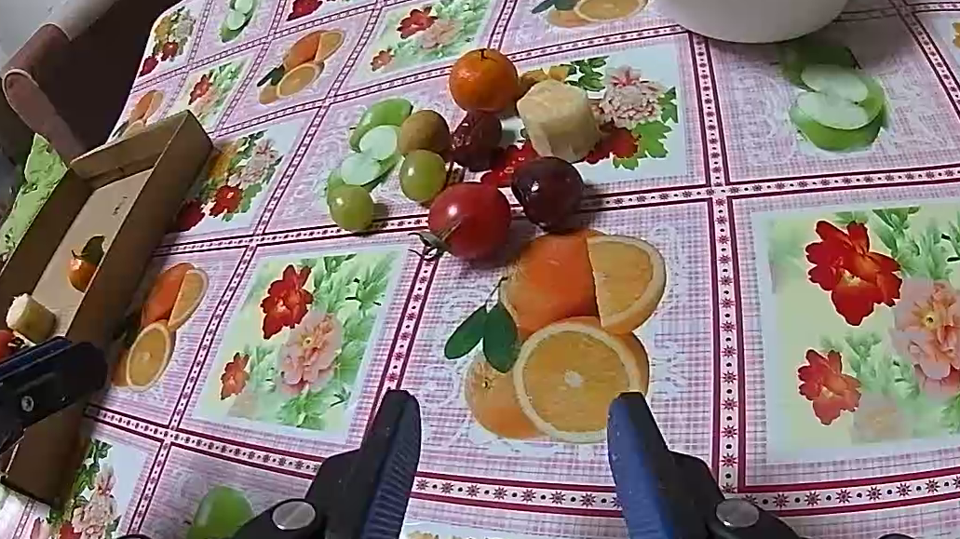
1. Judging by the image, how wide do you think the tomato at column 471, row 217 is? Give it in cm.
~3.3 cm
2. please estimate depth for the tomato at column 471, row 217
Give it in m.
~0.225 m
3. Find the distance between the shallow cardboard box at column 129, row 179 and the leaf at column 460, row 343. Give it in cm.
~40.9 cm
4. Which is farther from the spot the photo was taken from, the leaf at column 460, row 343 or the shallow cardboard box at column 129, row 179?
the shallow cardboard box
